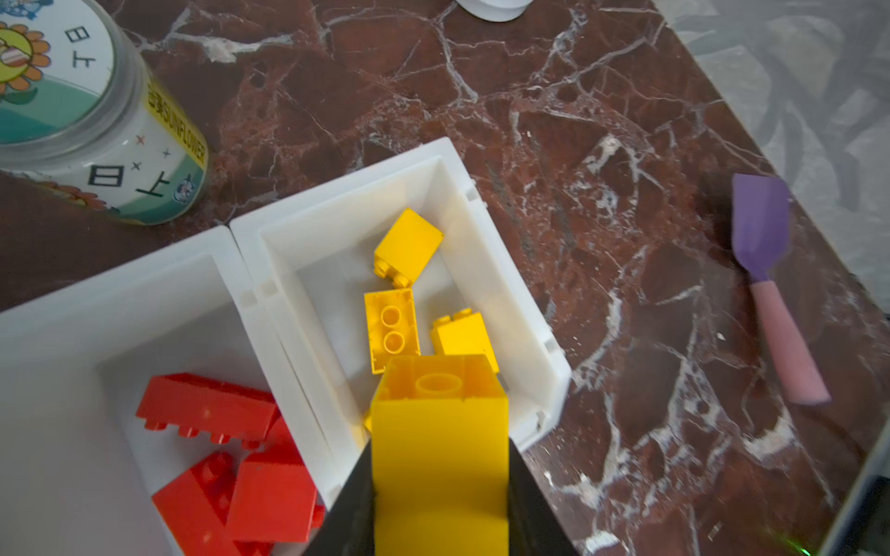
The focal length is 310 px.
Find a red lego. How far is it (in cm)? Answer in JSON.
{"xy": [193, 402], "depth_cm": 16.5}
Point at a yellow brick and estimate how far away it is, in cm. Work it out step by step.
Position in the image: (394, 338)
Endpoints: (368, 333), (417, 328)
Span in pixels = sqrt((417 - 368)**2 + (333 - 328)**2) = 49 px
True span ~ 3.1 cm
Distance from the camera = focal length * true span / span in pixels = 310 * 3.1 / 49 = 19.6 cm
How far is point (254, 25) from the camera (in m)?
0.251
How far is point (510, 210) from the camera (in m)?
0.270
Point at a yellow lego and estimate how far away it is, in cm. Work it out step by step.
Position in the image: (403, 253)
Endpoints: (385, 235), (426, 264)
Span in pixels = sqrt((426 - 385)**2 + (264 - 235)**2) = 50 px
True span ~ 3.2 cm
Distance from the camera = focal length * true span / span in pixels = 310 * 3.2 / 50 = 19.8 cm
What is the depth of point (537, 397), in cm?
19.6
